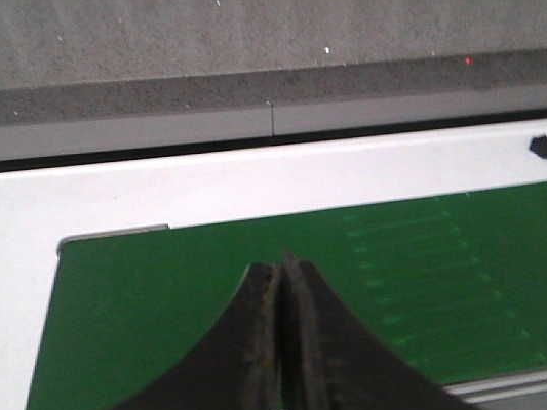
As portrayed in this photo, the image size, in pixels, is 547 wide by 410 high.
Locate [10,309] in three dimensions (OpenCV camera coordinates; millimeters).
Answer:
(-209, 82, 410)

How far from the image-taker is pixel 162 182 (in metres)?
0.527

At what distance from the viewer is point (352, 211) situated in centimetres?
38.8

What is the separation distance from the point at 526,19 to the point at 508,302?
1.110 feet

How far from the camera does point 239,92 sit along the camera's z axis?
0.524 meters

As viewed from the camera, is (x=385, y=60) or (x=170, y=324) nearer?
(x=170, y=324)

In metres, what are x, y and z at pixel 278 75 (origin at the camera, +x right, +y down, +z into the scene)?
(0.005, -0.134, 0.514)

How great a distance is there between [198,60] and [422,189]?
0.861 ft

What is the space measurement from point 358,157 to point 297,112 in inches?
3.34

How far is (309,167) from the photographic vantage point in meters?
0.544

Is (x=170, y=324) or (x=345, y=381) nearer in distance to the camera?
(x=345, y=381)

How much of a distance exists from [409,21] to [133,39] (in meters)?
0.275

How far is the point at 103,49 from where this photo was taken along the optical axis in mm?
486

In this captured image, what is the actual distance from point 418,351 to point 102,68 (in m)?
0.390

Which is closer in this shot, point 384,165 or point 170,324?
point 170,324

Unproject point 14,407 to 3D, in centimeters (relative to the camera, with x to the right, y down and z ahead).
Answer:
(-17.4, 13.6, 35.1)

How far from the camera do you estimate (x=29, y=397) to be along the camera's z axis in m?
0.284

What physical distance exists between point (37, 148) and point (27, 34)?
125mm

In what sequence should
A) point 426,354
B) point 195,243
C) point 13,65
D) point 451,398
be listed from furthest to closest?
point 13,65, point 195,243, point 426,354, point 451,398

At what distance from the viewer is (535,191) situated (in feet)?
1.312

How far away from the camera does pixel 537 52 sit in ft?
1.749

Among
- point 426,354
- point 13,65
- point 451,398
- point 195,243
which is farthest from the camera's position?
point 13,65

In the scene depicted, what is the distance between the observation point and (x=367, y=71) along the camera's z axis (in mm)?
524
